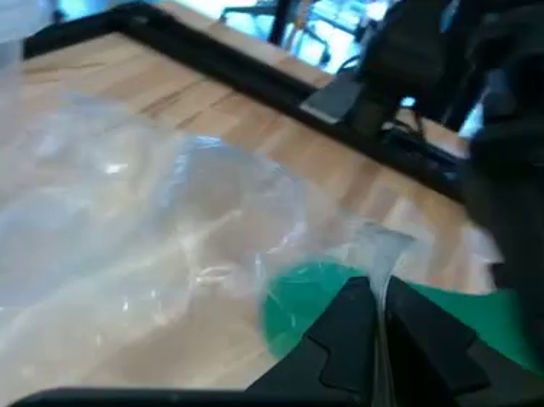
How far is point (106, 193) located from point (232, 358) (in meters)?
0.195

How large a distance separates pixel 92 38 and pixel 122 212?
1.103 ft

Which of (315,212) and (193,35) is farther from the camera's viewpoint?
(193,35)

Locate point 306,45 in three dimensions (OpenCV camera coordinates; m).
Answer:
(0.218, -0.956, 2.860)

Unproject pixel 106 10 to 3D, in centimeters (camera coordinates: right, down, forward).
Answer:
(-22.4, -26.4, 67.1)

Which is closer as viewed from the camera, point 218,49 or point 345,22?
point 218,49

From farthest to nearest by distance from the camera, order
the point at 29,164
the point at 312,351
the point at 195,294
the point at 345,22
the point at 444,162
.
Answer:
the point at 345,22 → the point at 444,162 → the point at 29,164 → the point at 195,294 → the point at 312,351

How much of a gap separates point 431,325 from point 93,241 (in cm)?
35.8

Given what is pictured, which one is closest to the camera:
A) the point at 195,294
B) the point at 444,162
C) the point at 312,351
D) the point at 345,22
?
the point at 312,351

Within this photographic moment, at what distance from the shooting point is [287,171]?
1.746 feet

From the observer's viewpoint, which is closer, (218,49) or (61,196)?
(61,196)

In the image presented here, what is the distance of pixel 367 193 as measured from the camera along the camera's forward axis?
54.2 centimetres

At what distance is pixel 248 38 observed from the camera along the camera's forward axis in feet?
2.528

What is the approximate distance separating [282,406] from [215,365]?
1.035ft

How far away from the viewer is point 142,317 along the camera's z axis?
1.137ft

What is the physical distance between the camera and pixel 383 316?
8.5cm

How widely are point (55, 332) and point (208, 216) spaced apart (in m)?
0.167

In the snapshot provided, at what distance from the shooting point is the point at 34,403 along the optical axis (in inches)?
1.44

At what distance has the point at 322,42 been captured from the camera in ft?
9.377

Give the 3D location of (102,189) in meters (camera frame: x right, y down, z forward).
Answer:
(-0.151, -0.013, 0.438)

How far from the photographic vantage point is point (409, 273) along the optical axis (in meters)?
0.457

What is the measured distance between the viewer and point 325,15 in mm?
2895

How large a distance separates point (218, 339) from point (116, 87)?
35.8 centimetres
